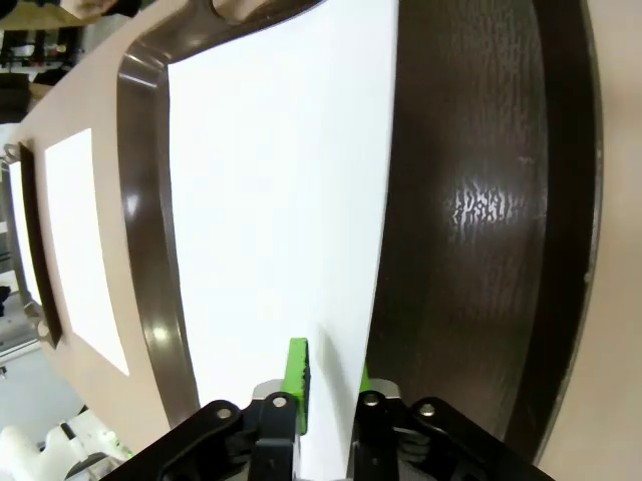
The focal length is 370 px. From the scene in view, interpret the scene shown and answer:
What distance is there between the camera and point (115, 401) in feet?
1.46

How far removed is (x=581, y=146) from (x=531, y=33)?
49 millimetres

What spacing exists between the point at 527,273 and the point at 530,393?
0.06 m

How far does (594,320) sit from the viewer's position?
0.12 metres

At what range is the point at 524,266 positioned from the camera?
0.14 meters

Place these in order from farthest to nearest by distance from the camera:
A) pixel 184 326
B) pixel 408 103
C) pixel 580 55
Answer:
pixel 184 326 > pixel 408 103 > pixel 580 55

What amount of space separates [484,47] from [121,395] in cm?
51.8

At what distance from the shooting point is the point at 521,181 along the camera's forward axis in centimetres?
12.9

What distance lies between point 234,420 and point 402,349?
12.0cm

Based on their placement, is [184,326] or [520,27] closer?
[520,27]

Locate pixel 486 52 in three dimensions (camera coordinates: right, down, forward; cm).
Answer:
(7.1, -8.2, 12.2)

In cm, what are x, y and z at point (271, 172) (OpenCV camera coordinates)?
(-2.1, -4.1, 18.5)

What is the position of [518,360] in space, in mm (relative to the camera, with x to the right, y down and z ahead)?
(96, 51, 147)

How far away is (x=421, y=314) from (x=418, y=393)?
0.05 m

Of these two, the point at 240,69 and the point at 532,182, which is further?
the point at 240,69

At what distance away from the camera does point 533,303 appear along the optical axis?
13.8 cm

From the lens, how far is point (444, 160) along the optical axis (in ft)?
0.49

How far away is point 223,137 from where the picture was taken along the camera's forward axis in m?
0.20

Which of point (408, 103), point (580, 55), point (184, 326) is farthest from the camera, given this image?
point (184, 326)

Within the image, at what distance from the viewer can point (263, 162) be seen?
0.19 m

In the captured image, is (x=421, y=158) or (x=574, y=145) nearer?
(x=574, y=145)

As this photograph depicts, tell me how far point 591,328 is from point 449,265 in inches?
2.87

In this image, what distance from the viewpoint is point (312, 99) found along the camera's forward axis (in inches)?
6.30
